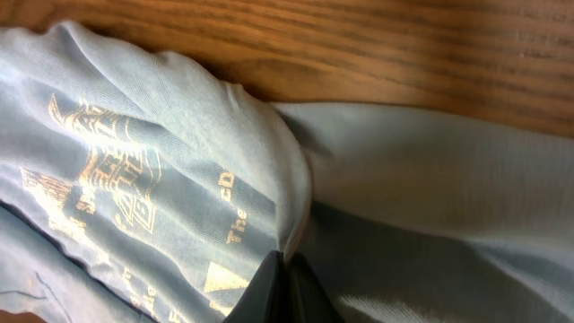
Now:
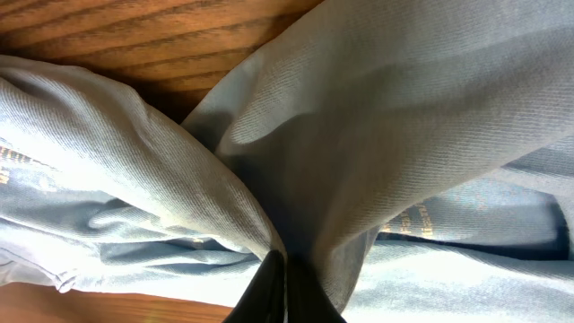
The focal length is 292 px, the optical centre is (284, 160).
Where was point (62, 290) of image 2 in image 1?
out of view
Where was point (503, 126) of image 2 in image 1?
out of view
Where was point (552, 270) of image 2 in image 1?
out of view
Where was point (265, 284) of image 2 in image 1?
on the gripper
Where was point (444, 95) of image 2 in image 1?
out of view
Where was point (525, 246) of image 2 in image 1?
out of view
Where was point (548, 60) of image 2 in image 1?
out of view
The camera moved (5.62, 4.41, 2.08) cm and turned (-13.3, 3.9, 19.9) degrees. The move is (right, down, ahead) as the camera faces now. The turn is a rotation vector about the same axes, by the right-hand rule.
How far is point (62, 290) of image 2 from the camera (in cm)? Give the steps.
Match in image 1: out of view, so can't triangulate
Depth by eye ≈ 25.5 cm
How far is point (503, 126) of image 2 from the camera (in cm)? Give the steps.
Match in image 1: out of view, so can't triangulate
Depth by eye ≈ 8.2 cm
